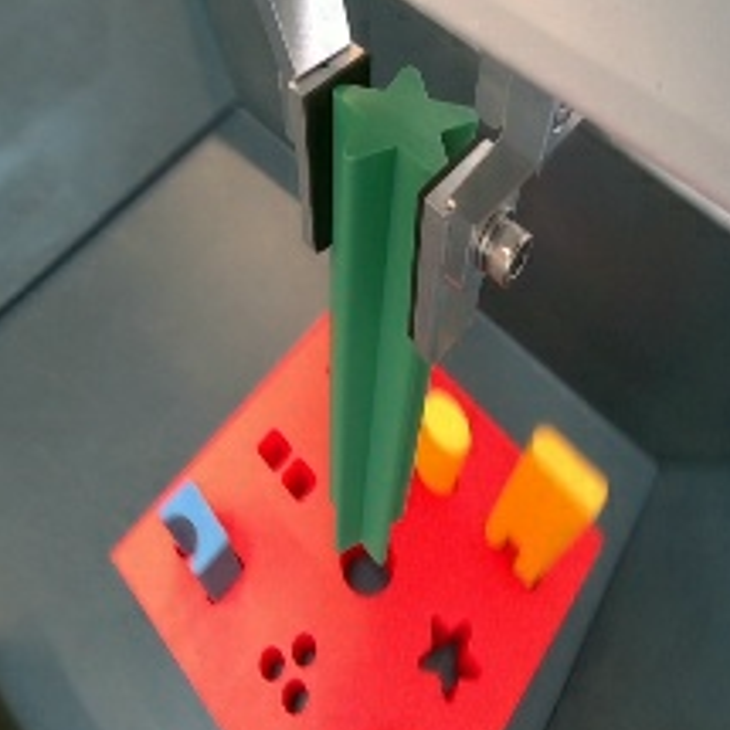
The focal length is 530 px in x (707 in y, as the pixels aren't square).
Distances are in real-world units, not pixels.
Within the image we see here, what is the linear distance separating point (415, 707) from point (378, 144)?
0.26m

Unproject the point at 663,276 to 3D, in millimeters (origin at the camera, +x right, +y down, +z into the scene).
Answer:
(202, -45, 358)

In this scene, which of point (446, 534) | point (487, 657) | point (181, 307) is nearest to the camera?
point (487, 657)

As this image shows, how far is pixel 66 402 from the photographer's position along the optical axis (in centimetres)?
43.1

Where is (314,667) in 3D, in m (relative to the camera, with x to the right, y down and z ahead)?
(-0.031, 0.136, 0.314)

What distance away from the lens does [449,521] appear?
35.3 cm

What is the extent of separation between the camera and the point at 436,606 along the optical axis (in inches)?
13.03

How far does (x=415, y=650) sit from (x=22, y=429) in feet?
1.10

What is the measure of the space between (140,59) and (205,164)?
95mm

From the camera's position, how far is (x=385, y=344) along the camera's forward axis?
0.519 ft

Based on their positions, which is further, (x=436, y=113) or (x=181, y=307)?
(x=181, y=307)

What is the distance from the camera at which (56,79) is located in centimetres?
47.8

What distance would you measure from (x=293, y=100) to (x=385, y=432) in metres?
0.08

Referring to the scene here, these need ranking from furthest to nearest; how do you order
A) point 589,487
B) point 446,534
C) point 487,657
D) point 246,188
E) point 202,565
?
point 246,188, point 446,534, point 487,657, point 202,565, point 589,487

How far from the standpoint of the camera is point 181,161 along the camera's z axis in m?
0.54

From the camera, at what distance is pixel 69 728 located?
0.34m

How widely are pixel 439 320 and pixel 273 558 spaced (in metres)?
0.25

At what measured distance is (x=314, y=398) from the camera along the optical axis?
38.5 centimetres

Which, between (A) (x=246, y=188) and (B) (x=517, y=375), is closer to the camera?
(B) (x=517, y=375)

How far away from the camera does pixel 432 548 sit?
0.34m

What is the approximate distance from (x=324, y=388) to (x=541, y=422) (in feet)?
0.60

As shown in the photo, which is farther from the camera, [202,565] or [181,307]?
[181,307]

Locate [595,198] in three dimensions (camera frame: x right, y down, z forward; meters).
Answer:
(0.162, -0.088, 0.373)
